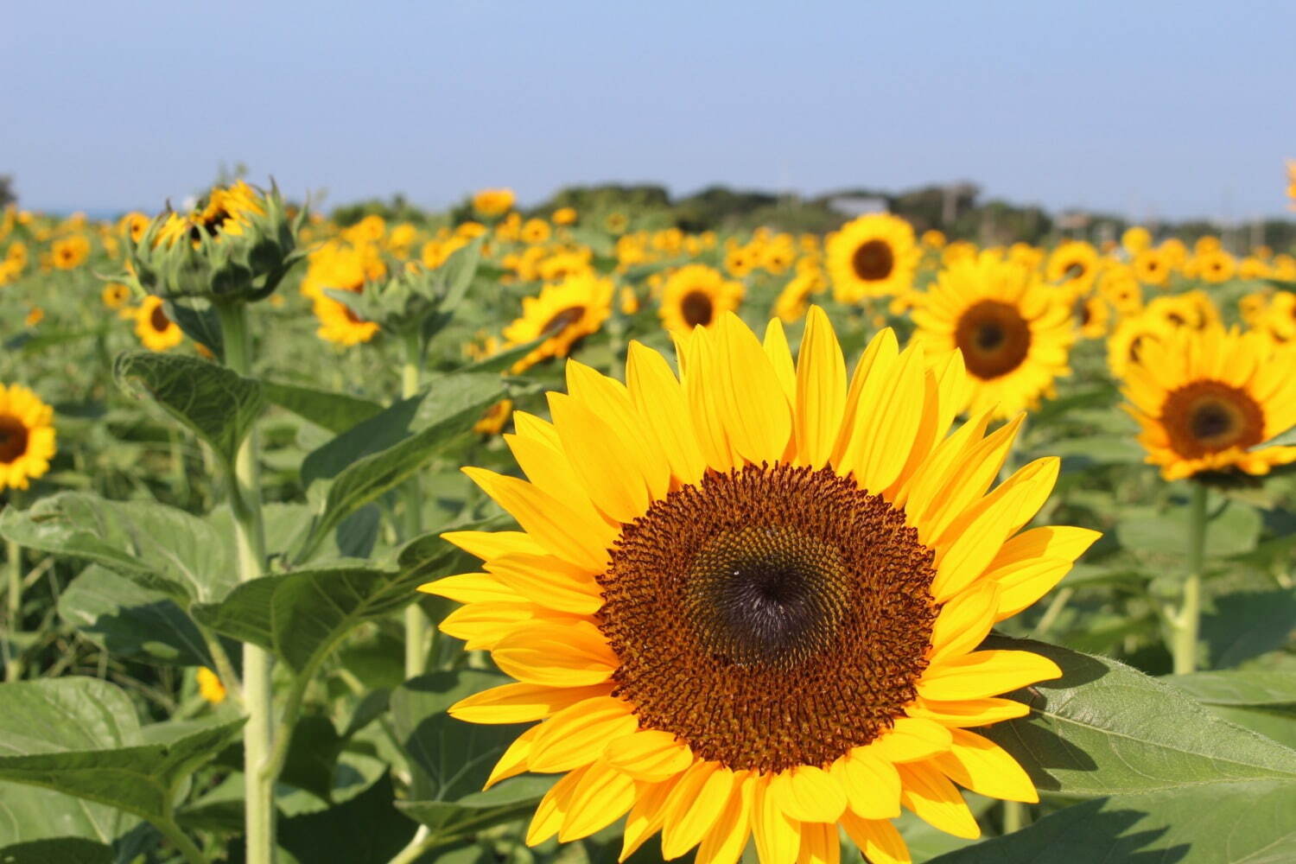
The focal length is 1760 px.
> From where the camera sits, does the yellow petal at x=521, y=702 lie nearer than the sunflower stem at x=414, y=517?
Yep.
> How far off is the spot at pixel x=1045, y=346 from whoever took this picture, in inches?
49.9 inches.
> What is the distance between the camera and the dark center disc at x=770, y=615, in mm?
528 millimeters.
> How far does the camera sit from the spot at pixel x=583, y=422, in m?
0.533 meters.
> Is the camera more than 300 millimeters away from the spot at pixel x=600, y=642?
Yep.
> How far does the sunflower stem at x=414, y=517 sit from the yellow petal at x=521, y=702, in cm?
36.5 centimeters.
